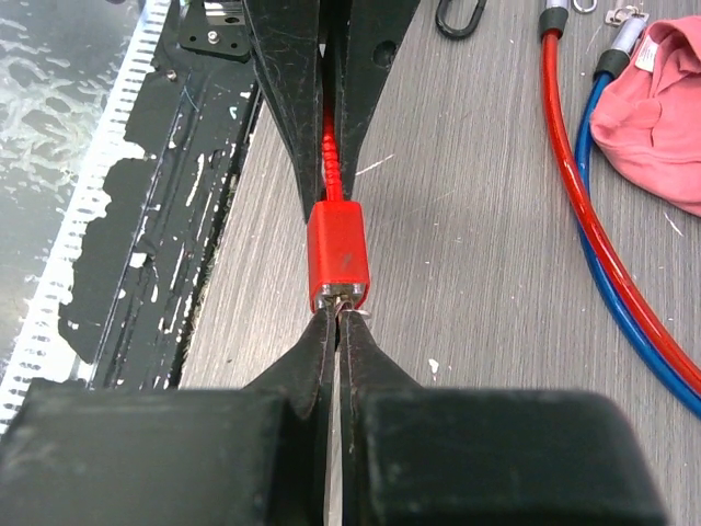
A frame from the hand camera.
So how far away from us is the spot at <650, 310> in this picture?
About 324 mm
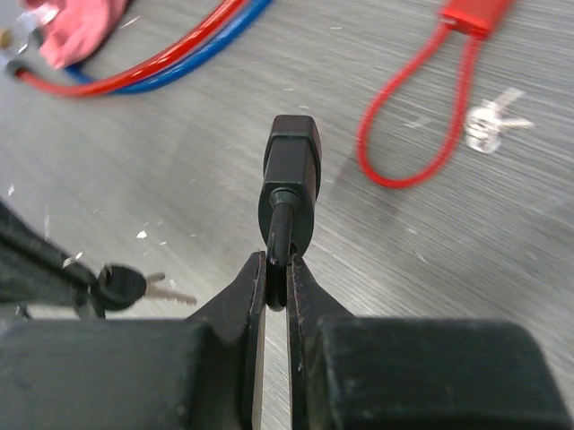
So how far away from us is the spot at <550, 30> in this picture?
About 204 mm
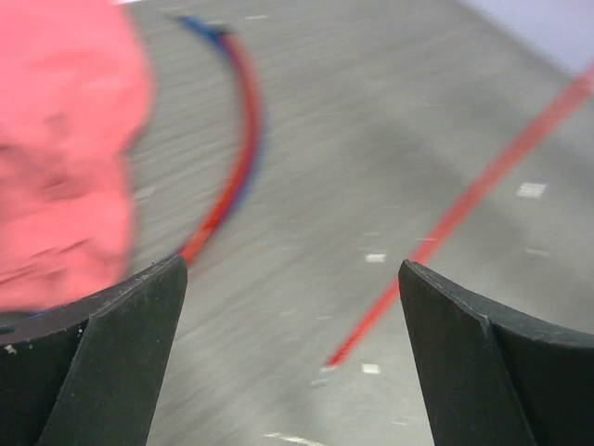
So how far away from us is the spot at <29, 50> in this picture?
About 425 mm
